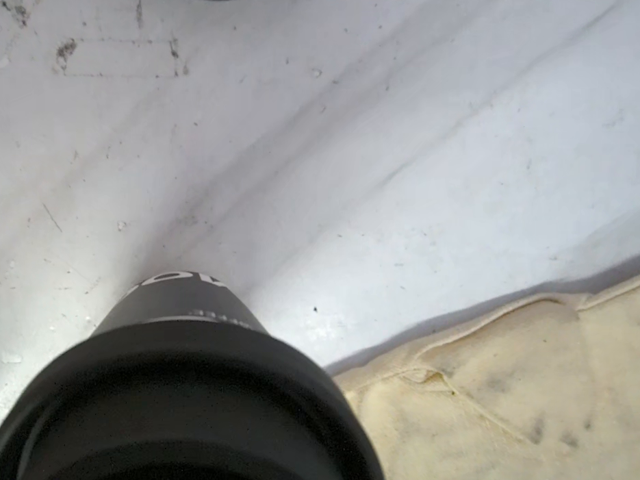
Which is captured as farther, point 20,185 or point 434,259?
point 434,259

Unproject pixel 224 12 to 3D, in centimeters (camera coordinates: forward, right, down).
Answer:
(17.8, -3.7, -8.1)

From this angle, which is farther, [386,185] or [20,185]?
[386,185]

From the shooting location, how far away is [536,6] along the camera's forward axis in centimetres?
20.9

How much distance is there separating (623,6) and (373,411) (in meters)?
0.17

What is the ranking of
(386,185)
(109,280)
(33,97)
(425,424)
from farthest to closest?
(425,424) → (386,185) → (109,280) → (33,97)

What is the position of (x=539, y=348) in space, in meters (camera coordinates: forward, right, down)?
(0.230, 0.087, 0.044)

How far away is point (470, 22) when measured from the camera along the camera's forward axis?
8.02 inches

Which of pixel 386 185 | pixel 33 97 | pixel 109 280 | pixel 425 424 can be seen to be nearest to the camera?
pixel 33 97

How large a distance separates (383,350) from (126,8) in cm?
17.5

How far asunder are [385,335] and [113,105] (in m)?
0.15

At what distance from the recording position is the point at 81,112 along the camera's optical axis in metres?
0.17

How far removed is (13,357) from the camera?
0.600 feet

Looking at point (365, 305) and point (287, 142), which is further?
point (365, 305)

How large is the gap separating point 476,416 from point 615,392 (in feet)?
0.19

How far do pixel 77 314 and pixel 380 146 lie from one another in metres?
0.15

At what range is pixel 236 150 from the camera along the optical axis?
19.1cm

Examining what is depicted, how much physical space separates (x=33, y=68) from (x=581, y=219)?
23.3 centimetres

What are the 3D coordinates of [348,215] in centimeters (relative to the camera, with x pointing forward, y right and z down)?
(20.9, 1.0, -0.9)

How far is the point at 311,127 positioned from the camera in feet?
0.65

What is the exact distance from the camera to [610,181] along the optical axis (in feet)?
0.77

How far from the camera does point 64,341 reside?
0.19 meters

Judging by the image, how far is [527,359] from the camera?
23.0 centimetres
